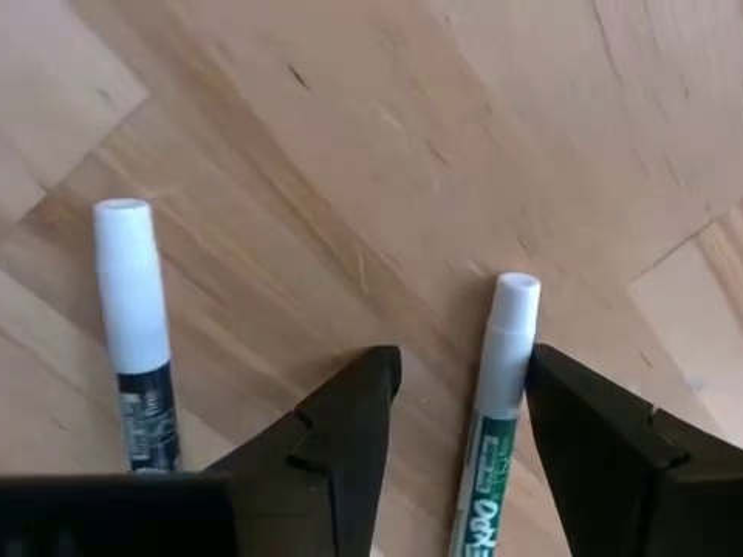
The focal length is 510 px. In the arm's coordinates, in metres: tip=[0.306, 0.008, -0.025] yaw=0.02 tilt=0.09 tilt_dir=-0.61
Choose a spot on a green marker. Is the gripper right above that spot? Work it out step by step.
Green marker: pixel (497, 406)
Spot straight below the gripper: (462, 364)
Offset right in the picture ≈ 0.004 m
Offset up in the picture ≈ 0.001 m
Picture right, in the arm's axes = (cos(yaw), sin(yaw)) = (cos(0.02), sin(0.02)) = (1.000, 0.020)
Picture up, in the arm's axes = (-sin(yaw), cos(yaw)) = (-0.020, 1.000)
Move = offset right × picture right + offset up × picture up = 0.004 × (1.000, 0.020) + 0.001 × (-0.020, 1.000) = (0.004, 0.001) m
New position = tip + move = (0.306, 0.008) + (0.004, 0.001) = (0.310, 0.009) m
Distance to move = √(0.004² + 0.001²) = 0.004 m
Lined up (within 0.02 m)? 0.004 < 0.02, so yes
